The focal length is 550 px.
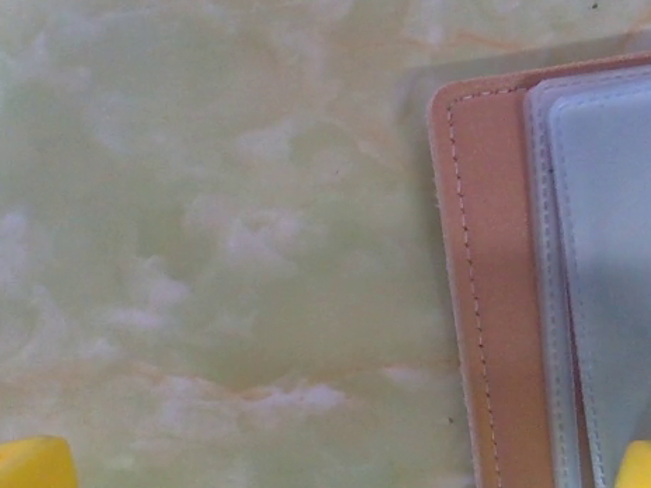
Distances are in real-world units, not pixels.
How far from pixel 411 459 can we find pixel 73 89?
9.6 cm

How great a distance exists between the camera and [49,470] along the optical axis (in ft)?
0.283

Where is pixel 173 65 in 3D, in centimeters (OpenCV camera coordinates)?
(-2.9, -3.4, 10.7)

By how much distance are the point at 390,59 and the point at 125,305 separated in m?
0.068

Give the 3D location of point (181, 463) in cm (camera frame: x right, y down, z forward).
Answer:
(-2.8, 4.2, 10.5)

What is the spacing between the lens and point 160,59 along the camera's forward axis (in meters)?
0.107

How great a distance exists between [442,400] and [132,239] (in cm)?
6.6

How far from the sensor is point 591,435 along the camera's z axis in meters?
0.093

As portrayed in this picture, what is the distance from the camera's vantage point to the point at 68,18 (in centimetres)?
10.9

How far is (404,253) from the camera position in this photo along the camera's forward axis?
4.00 inches

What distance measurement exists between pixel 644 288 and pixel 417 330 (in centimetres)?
3.9

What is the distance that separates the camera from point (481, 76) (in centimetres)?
10.1

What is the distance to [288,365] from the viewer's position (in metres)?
0.103

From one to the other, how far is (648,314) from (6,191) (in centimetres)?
12.1

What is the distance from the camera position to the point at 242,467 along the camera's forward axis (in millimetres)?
104

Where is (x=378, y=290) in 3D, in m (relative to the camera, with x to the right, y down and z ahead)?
(0.010, 0.009, 0.102)

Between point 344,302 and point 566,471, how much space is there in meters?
0.050

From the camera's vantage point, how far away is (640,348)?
9.2 centimetres
